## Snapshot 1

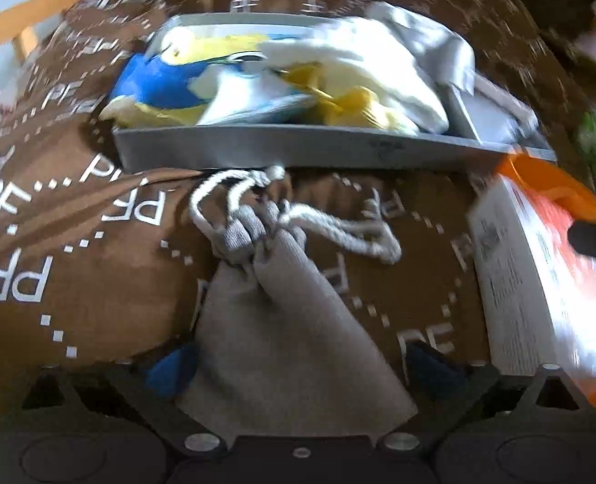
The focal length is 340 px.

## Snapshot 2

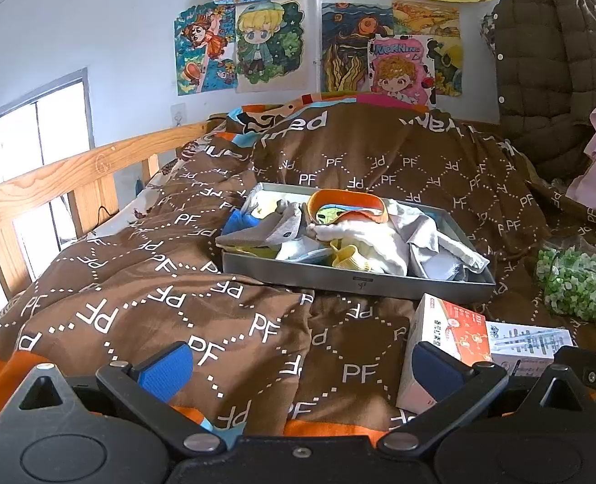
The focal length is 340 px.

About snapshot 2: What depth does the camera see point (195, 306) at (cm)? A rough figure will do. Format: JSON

{"estimate_cm": 31}

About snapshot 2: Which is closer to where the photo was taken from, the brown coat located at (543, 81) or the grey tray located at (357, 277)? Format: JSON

{"estimate": "grey tray"}

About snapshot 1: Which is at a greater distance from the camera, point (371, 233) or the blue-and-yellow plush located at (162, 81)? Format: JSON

{"estimate": "blue-and-yellow plush located at (162, 81)"}

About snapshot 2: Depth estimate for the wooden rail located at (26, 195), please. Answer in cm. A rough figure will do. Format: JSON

{"estimate_cm": 36}

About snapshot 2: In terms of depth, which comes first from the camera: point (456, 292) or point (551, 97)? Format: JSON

{"estimate": "point (456, 292)"}

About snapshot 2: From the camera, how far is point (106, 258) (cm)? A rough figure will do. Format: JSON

{"estimate_cm": 36}

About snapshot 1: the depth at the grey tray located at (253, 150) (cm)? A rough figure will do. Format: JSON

{"estimate_cm": 20}

